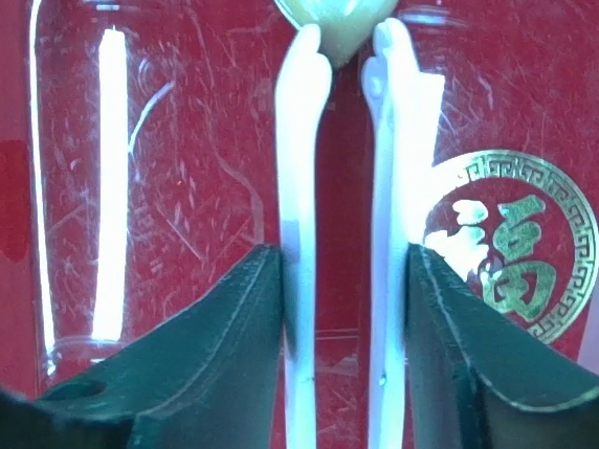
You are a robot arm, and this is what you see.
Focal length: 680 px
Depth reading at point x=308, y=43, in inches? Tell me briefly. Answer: Point x=308, y=43 is at a depth of 5.5 in.
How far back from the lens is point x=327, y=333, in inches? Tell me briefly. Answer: The camera is separated from point x=327, y=333 by 6.7 in.
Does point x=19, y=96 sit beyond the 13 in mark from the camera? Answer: no
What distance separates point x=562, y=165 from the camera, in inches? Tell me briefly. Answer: The z-distance from the camera to point x=562, y=165 is 6.3 in.
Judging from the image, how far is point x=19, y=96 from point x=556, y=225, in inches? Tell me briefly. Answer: Point x=19, y=96 and point x=556, y=225 sit about 5.2 in from each other.
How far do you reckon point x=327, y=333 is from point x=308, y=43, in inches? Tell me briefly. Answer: A straight line from point x=327, y=333 to point x=308, y=43 would be 2.8 in long.
